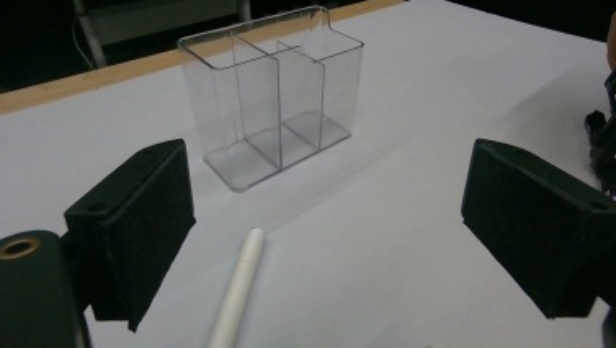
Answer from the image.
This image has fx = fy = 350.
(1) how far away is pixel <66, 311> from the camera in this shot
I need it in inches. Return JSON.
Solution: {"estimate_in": 2.0}
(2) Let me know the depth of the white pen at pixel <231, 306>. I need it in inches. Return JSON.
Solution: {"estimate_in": 7.6}
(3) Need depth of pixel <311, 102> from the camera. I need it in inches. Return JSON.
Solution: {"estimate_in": 10.6}
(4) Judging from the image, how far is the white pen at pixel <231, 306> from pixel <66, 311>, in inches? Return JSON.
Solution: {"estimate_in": 6.0}
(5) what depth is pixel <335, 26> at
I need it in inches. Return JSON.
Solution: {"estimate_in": 22.4}
